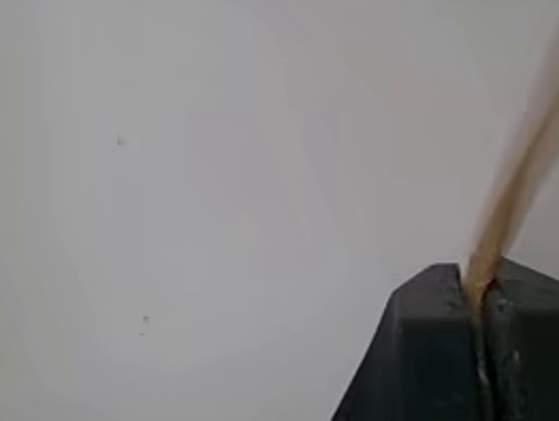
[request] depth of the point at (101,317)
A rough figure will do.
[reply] 0.12 m.
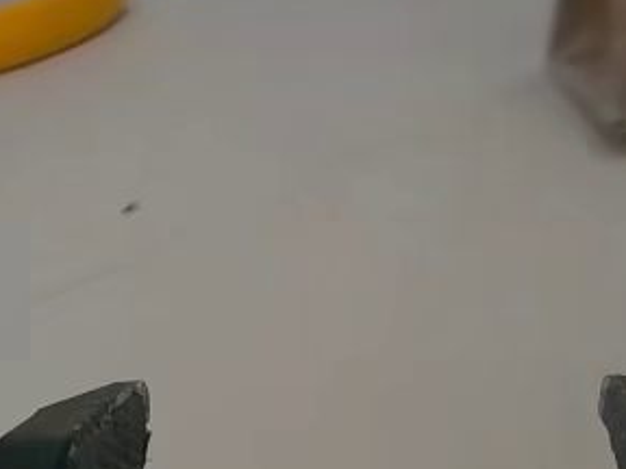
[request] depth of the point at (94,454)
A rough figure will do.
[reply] 0.08 m.
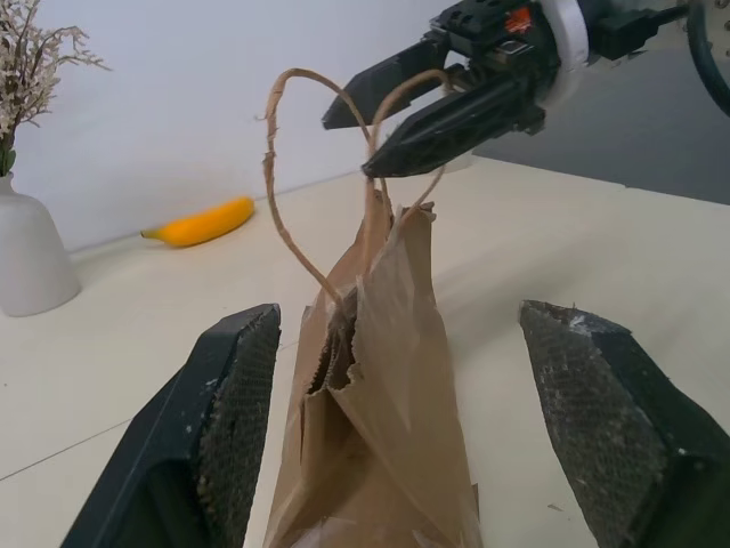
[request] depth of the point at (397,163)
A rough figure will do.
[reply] 0.18 m.
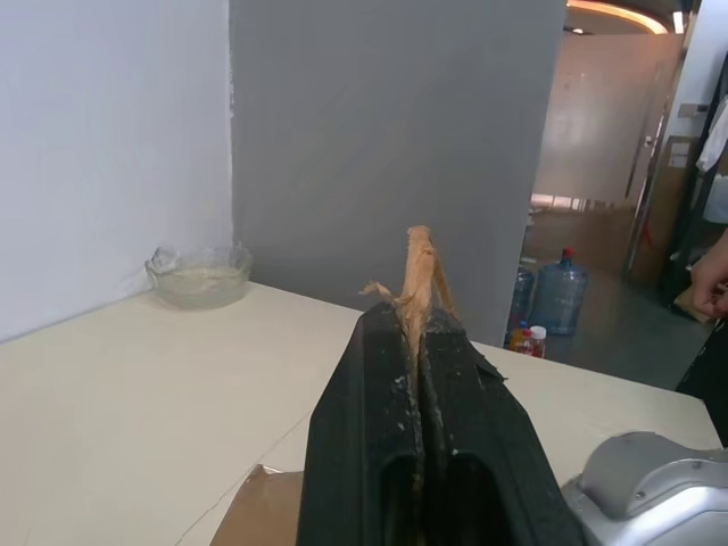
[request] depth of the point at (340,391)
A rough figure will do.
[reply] 0.07 m.
